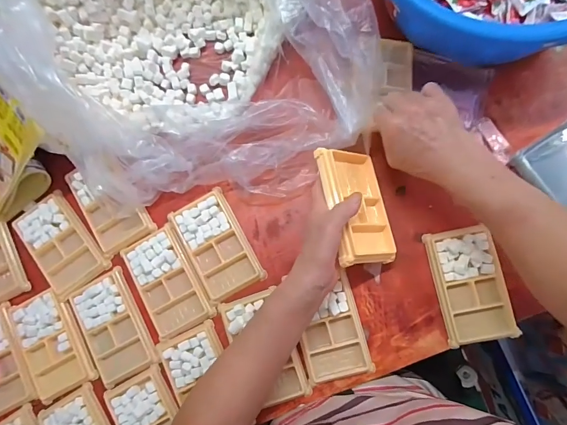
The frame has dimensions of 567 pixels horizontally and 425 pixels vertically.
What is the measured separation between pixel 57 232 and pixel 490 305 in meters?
0.57

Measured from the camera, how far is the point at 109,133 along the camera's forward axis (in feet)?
1.43

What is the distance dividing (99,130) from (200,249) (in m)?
0.18

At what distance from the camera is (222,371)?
0.33 m

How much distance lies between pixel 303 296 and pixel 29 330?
376 mm

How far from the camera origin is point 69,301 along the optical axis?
1.494 feet

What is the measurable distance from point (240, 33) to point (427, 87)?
26.7cm

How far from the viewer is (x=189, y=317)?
441 mm

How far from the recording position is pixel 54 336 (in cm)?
44.4

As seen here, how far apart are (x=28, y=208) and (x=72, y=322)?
0.17 meters

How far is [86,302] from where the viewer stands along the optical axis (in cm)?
45.2

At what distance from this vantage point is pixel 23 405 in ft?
1.43

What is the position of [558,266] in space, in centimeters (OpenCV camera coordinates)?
(24.9, 5.1, 31.1)

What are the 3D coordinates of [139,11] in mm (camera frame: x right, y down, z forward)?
(-203, -280, 531)

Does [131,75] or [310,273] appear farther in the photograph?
[131,75]

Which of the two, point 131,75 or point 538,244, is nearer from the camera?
point 538,244

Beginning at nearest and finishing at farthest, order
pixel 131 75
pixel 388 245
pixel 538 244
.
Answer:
pixel 538 244, pixel 388 245, pixel 131 75

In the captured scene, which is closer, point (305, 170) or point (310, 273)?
point (310, 273)

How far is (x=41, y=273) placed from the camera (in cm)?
47.6

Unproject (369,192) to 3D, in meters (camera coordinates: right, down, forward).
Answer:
(0.106, -0.022, 0.434)

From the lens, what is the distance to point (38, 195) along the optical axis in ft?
1.64

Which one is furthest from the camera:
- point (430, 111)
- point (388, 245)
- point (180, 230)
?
point (180, 230)

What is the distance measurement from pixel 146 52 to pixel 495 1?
0.45 metres
